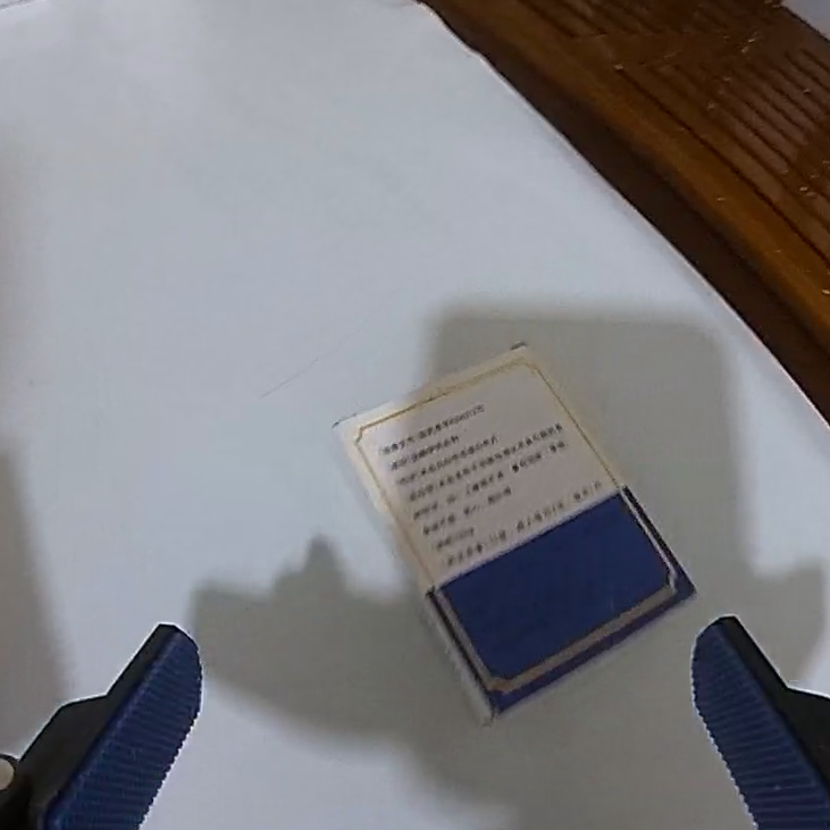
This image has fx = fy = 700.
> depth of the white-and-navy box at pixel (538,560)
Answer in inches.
Approximately 6.5 in.
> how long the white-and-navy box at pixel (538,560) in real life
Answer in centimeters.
Looks like 8.2 cm.
